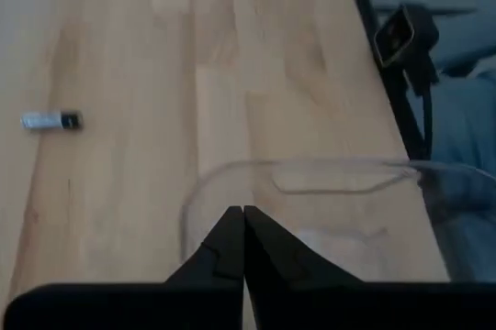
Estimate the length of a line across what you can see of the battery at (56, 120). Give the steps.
True size ≈ 4.9 cm
Endpoints: (21, 120), (81, 120)
Size in pixels = 81 − 21 = 60 px
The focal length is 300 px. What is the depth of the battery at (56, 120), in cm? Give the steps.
Depth = focal length × true size ÷ size in pixels = 300 × 4.9 ÷ 60 = 24.5 cm
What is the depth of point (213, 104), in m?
0.286
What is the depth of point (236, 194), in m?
0.251
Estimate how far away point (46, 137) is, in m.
0.260
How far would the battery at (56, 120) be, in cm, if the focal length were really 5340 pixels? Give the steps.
Depth = focal length × true size ÷ size in pixels = 5340 × 4.9 ÷ 60 = 436.1 cm
